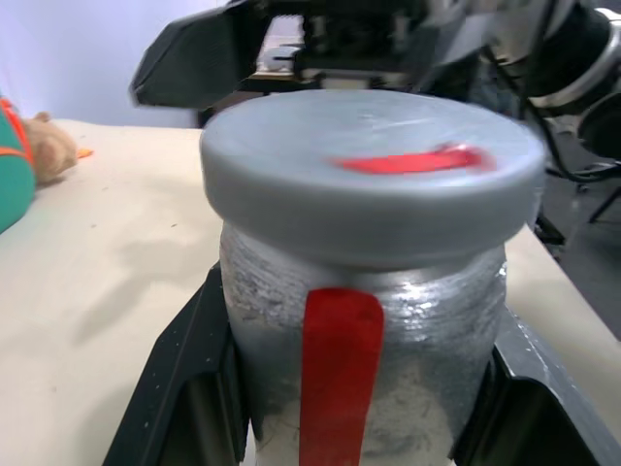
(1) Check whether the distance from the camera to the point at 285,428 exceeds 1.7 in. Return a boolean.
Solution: True
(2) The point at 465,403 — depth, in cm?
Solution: Approximately 6 cm
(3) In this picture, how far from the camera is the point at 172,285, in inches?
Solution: Approximately 11 in
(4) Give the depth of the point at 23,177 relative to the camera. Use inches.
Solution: Approximately 13 in
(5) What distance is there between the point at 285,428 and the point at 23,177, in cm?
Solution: Approximately 38 cm
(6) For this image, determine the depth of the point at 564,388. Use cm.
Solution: Approximately 6 cm
